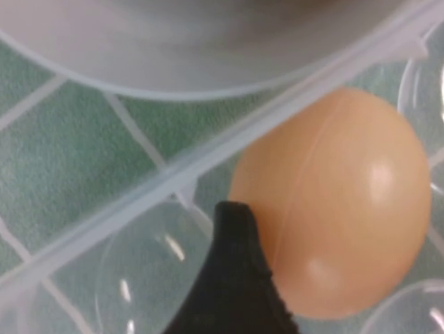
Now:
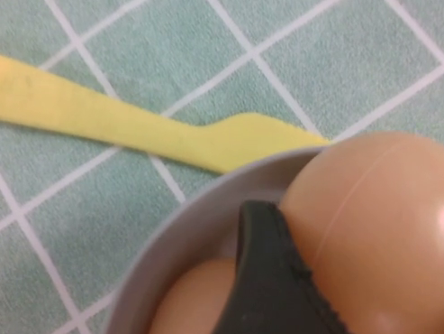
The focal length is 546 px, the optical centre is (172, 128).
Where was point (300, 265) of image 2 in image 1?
on the gripper
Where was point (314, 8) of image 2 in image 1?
out of view
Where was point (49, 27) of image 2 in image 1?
out of view
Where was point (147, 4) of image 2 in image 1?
out of view
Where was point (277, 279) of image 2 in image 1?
on the gripper
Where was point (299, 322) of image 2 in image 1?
on the gripper
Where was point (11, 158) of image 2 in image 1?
out of view
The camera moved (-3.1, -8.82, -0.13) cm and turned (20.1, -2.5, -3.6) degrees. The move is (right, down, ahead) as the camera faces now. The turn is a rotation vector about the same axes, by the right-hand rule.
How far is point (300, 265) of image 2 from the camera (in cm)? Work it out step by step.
Same point in image 1: it moves with the camera, so can't triangulate
Estimated depth ≈ 8.5 cm
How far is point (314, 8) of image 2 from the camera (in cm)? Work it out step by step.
Same point in image 1: out of view, so can't triangulate
Estimated depth ≈ 21.0 cm
